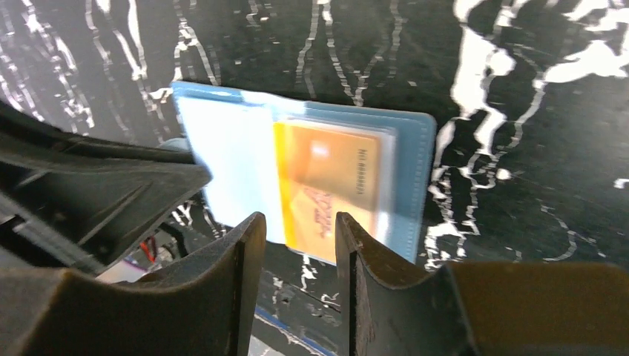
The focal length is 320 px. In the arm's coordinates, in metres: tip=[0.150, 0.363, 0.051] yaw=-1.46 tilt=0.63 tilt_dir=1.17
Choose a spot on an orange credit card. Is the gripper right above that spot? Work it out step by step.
Orange credit card: at (328, 159)
Where the gripper would land: (330, 188)
Offset right in the image ≈ -0.001 m
Offset up in the image ≈ 0.017 m
Image right, in the arm's axes = (cos(yaw), sin(yaw)) = (cos(-1.46), sin(-1.46)) = (0.111, -0.994)
Image up, in the arm's axes = (-sin(yaw), cos(yaw)) = (0.994, 0.111)
Move = offset right × image right + offset up × image up = -0.001 × (0.111, -0.994) + 0.017 × (0.994, 0.111) = (0.017, 0.003) m
Goal = tip + move = (0.150, 0.363) + (0.017, 0.003) = (0.167, 0.366) m
Length of the move = √(0.017² + 0.003²) = 0.017 m
Lined up (within 0.02 m)? 0.017 < 0.02, so yes
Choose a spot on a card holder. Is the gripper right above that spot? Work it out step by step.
Card holder: at (230, 118)
Where the gripper would land: (330, 188)
Offset right in the image ≈ -0.065 m
Offset up in the image ≈ 0.025 m
Image right, in the arm's axes = (cos(yaw), sin(yaw)) = (cos(-1.46), sin(-1.46)) = (0.111, -0.994)
Image up, in the arm's axes = (-sin(yaw), cos(yaw)) = (0.994, 0.111)
Move = offset right × image right + offset up × image up = -0.065 × (0.111, -0.994) + 0.025 × (0.994, 0.111) = (0.018, 0.067) m
Goal = tip + move = (0.150, 0.363) + (0.018, 0.067) = (0.168, 0.430) m
Length of the move = √(0.018² + 0.067²) = 0.069 m
Lined up (within 0.02 m)? 0.069 ≥ 0.02, so no
